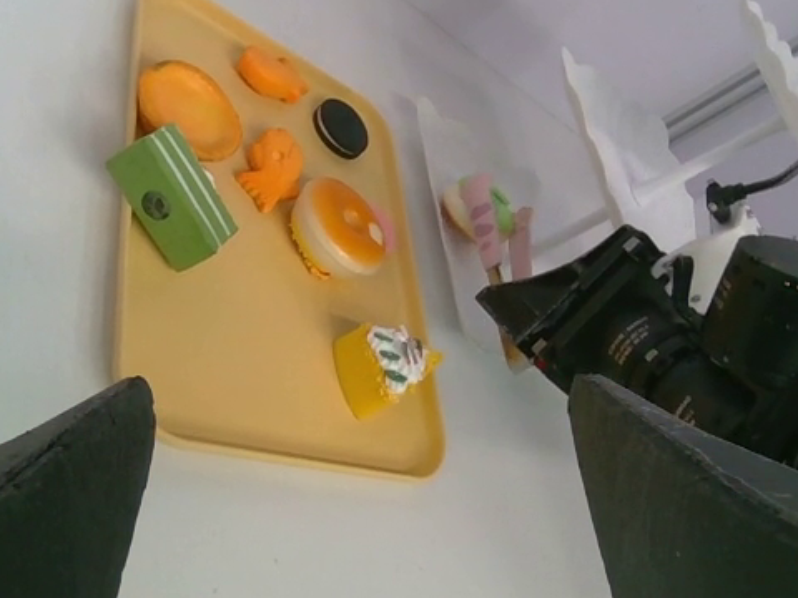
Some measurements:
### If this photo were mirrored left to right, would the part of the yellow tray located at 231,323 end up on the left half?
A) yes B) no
B)

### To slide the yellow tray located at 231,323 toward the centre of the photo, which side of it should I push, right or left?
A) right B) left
B)

